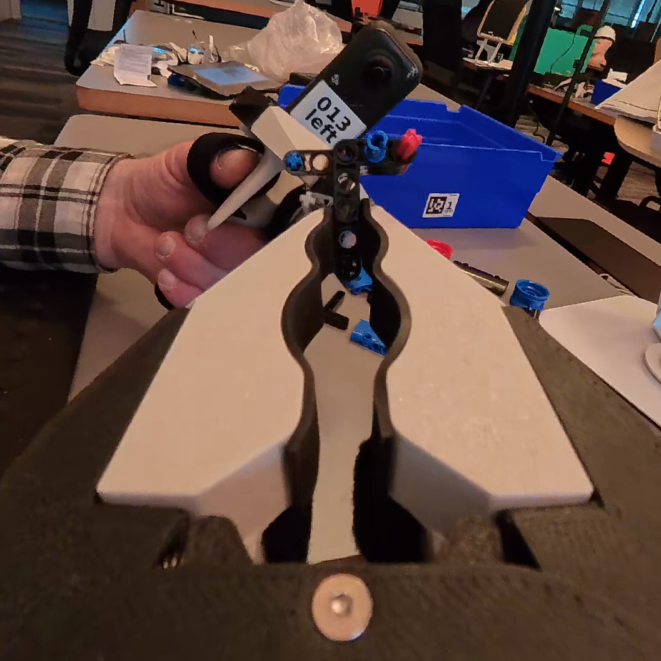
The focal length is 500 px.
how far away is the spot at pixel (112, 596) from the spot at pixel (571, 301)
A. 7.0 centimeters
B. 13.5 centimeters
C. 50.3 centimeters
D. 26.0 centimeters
C.

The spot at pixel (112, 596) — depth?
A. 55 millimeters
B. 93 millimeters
A.

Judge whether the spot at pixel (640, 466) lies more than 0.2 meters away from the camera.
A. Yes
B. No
B.

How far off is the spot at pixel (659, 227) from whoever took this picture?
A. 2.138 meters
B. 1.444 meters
A.

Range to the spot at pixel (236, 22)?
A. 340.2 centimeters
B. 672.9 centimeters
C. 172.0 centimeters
C.

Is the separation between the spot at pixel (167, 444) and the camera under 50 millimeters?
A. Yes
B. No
B.

